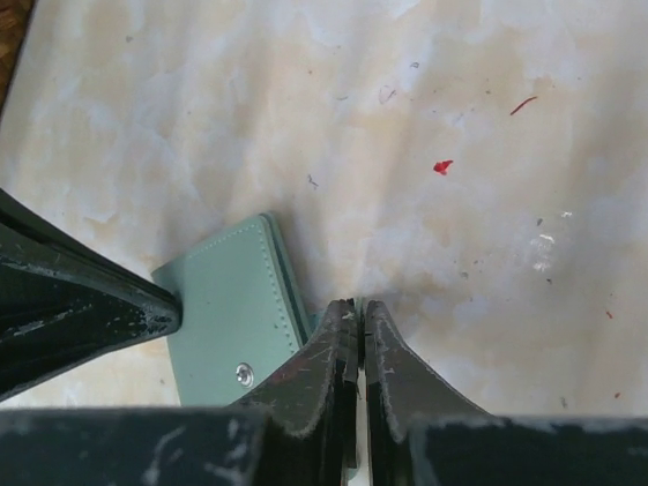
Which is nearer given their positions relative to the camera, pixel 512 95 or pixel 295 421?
pixel 295 421

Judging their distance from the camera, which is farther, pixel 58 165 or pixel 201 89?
pixel 58 165

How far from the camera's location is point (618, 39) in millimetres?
130

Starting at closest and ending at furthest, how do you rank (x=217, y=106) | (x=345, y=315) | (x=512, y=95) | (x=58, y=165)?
(x=345, y=315) < (x=512, y=95) < (x=217, y=106) < (x=58, y=165)

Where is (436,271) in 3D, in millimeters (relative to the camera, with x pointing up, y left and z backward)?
(-10, -37, -163)

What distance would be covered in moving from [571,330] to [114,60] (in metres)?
0.24

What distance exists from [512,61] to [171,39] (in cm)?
15.5

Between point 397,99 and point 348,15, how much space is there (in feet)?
0.12

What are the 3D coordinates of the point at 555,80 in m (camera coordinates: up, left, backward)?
(0.048, -0.068, -0.140)

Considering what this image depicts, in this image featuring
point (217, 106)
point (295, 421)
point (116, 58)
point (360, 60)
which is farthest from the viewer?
point (116, 58)

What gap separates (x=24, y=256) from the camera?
163mm

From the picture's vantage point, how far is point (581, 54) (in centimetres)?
13.6

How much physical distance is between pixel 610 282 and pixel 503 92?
6.5cm

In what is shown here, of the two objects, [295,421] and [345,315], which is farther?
[345,315]

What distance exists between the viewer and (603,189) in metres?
0.13

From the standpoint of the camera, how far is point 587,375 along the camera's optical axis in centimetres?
13.7

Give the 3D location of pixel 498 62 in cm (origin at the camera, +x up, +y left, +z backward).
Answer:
(5.6, -5.4, -14.9)

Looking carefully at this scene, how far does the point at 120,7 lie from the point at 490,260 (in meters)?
0.21

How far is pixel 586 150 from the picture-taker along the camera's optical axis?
0.14 metres

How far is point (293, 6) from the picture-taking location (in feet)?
0.63

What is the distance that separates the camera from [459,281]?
158 millimetres

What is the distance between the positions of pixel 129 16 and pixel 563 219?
0.717 ft

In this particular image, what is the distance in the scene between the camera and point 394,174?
17.0 centimetres
